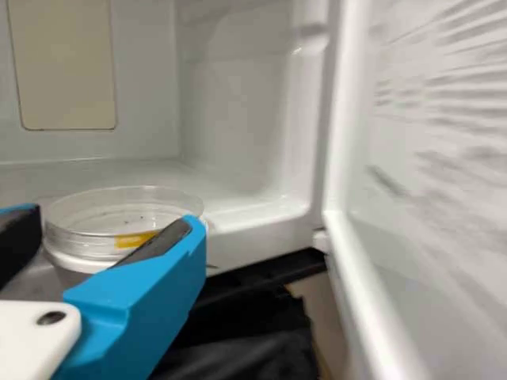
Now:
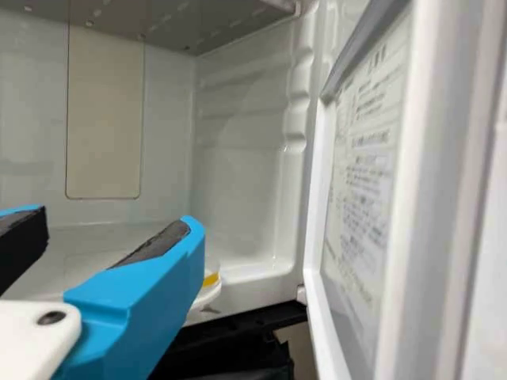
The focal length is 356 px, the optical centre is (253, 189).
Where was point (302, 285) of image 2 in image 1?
[321, 229]
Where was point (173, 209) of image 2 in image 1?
[159, 142]
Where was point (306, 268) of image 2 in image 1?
[331, 209]
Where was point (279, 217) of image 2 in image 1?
[290, 144]
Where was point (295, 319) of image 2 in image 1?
[312, 270]
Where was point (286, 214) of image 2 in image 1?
[299, 140]
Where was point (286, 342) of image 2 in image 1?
[301, 297]
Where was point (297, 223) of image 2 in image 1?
[315, 151]
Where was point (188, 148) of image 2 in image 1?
[172, 66]
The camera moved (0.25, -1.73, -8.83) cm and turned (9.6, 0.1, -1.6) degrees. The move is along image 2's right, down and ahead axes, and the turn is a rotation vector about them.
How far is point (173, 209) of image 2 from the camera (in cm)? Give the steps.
Same point in image 1: (159, 142)
Lens distortion: small
Without the rotation = (159, 142) rotated by (-9.6, -0.1, 1.6) degrees = (160, 199)
Parallax in x = 160 - 173 = -13 px
Pixels from centre = 160 - 253 = -93 px
Depth = (focal length * move right - pixels from centre * move ahead) / parallax = (356 * 0.25 - (-93) * (-8.83)) / (-13) = (89 - 821.19) / (-13) = -732.19 / (-13) = 56.3 cm
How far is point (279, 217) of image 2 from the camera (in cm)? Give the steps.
Same point in image 1: (290, 144)
Lens distortion: small
Without the rotation = (290, 144) rotated by (-9.6, -0.1, 1.6) degrees = (290, 205)
Parallax in y = 205 - 217 = -12 px
Pixels from centre = 205 - 189 = 16 px
Depth = (focal length * move down - pixels from centre * move ahead) / parallax = (356 * (-1.73) - 16 * (-8.83)) / (-12) = (-615.88 - (-141.28)) / (-12) = -474.6 / (-12) = 39.6 cm
